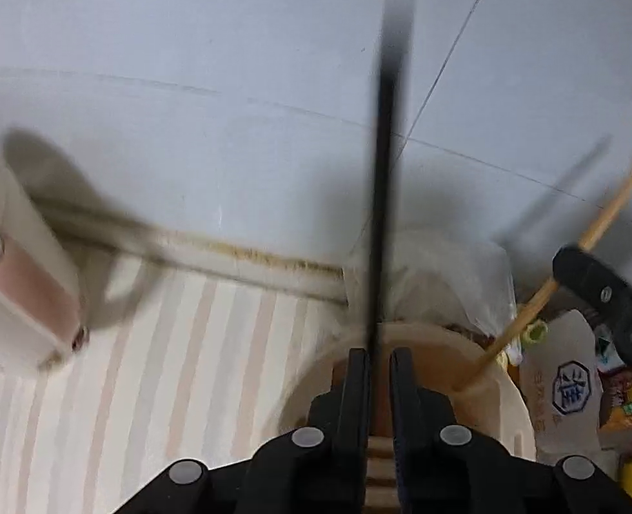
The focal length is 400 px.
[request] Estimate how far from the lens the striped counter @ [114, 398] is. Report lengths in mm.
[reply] roughly 319 mm
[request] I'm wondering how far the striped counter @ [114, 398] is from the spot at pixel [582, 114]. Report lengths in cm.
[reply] roughly 41.9 cm
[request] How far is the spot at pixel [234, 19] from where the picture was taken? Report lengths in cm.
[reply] roughly 16.0 cm
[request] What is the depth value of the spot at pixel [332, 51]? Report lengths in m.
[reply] roughly 0.168 m
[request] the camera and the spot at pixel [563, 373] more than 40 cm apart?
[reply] no
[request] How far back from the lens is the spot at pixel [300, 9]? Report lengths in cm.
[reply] roughly 15.1 cm
